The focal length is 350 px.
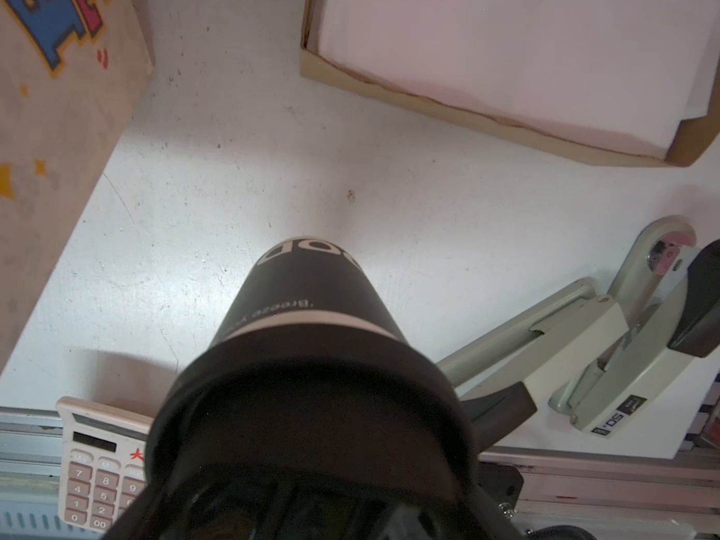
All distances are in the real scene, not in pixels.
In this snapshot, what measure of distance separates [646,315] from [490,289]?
0.108 metres

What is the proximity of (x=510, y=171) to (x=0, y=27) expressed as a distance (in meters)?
0.264

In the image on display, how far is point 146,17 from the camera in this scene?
194 mm

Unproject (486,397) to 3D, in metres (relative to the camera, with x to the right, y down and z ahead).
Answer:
(0.082, 0.080, 0.247)

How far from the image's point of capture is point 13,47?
0.093m

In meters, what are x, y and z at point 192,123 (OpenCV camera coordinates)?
(-0.109, -0.088, 0.212)

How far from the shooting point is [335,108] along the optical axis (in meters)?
0.226

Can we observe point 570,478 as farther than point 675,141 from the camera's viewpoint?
Yes

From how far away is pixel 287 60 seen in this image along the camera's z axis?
0.700 feet

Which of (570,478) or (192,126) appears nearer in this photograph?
(192,126)

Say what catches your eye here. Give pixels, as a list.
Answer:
- lidded cup [306, 295]

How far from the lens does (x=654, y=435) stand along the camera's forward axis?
344 millimetres

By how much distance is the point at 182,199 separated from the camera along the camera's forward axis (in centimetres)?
22.3

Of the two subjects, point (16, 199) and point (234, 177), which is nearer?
point (16, 199)

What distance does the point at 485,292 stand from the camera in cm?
27.8

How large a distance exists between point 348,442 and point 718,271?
0.884ft

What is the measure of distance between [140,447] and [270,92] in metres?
0.256

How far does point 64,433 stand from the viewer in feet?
0.749
